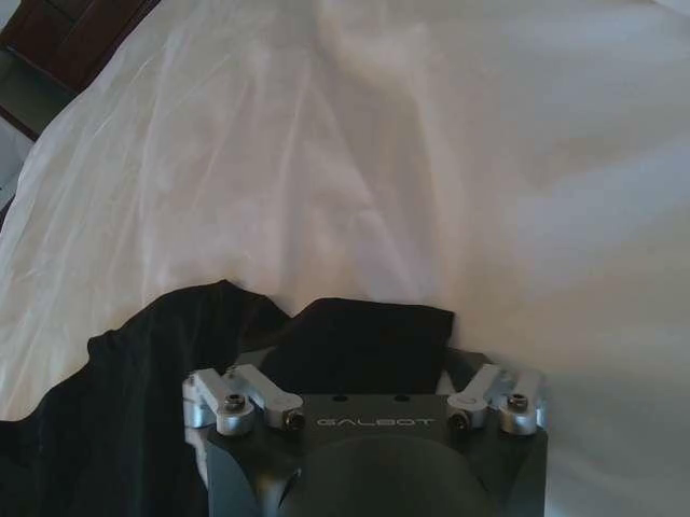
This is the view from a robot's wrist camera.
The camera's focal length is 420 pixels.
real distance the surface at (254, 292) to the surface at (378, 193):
4.3 inches
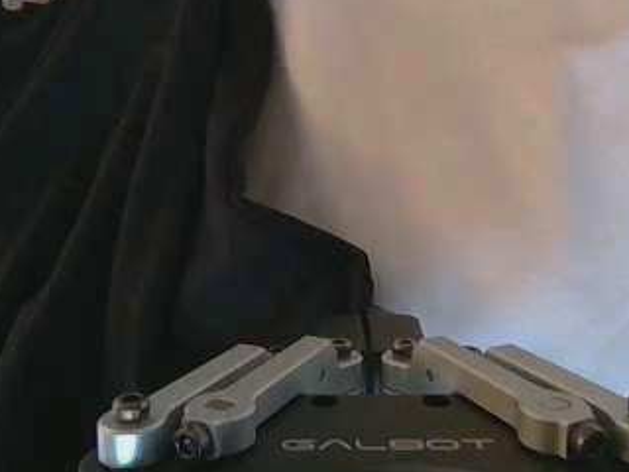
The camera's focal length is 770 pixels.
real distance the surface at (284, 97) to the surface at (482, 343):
5.5 inches
